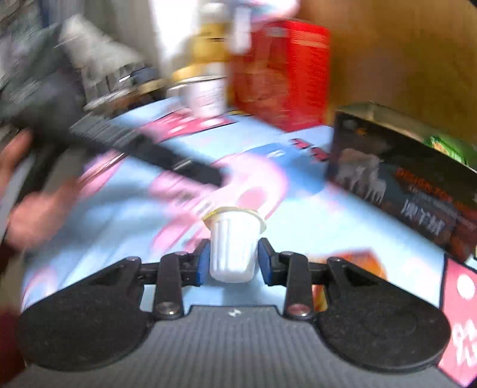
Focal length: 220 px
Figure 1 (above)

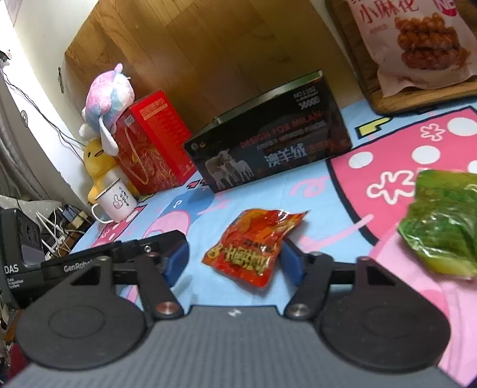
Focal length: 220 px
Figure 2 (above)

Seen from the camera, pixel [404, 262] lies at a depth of 0.095m.
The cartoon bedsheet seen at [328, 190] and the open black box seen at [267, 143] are 0.093m apart.
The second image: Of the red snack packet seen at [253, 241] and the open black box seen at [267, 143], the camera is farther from the open black box.
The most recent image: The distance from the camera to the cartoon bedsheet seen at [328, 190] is 0.190m.
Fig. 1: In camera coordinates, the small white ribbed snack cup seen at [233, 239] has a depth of 0.122m.
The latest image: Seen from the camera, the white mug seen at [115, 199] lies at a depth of 0.494m.
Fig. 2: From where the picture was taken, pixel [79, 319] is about 0.042m away.
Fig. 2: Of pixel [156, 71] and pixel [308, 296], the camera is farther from pixel [156, 71].
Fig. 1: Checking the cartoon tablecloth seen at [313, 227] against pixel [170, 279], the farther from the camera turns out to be the cartoon tablecloth seen at [313, 227].
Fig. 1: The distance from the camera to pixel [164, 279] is 0.073m.
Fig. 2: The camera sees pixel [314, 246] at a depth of 0.150m.
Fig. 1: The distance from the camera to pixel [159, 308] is 0.057m.
